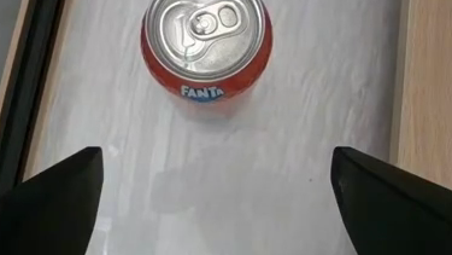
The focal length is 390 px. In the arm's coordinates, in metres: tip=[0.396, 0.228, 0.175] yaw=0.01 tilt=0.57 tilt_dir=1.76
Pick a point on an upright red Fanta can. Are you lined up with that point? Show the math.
Upright red Fanta can: at (205, 36)
Going straight down, the gripper lands at: (221, 173)
Offset right in the image ≈ -0.004 m
Offset up in the image ≈ 0.057 m
Image right, in the arm's axes = (cos(yaw), sin(yaw)) = (cos(0.01), sin(0.01)) = (1.000, 0.010)
Image up, in the arm's axes = (-sin(yaw), cos(yaw)) = (-0.010, 1.000)
Move = offset right · image right + offset up · image up = -0.004 · (1.000, 0.010) + 0.057 · (-0.010, 1.000) = (-0.005, 0.057) m
Target = tip + move = (0.396, 0.228) + (-0.005, 0.057) = (0.391, 0.285) m
Length of the move = √((-0.005)² + 0.057²) = 0.057 m
Lined up (within 0.02 m)? 0.057 ≥ 0.02, so no
